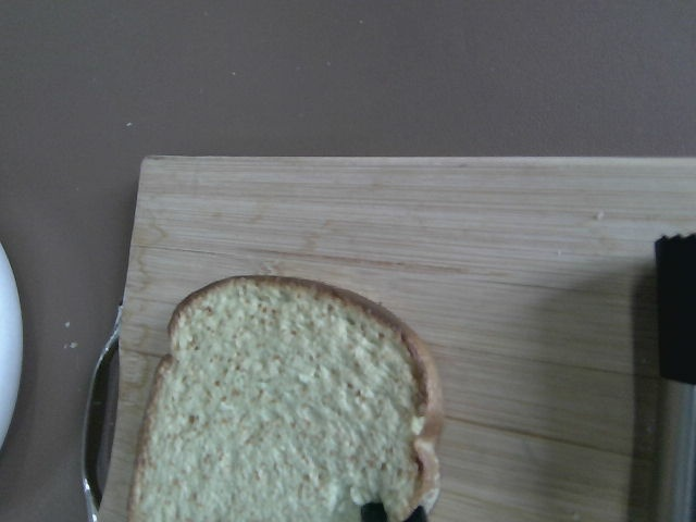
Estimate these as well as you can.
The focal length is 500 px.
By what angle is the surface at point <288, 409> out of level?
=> ~2°
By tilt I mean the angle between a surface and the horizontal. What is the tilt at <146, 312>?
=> ~0°
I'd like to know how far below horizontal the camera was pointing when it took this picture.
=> ~66°
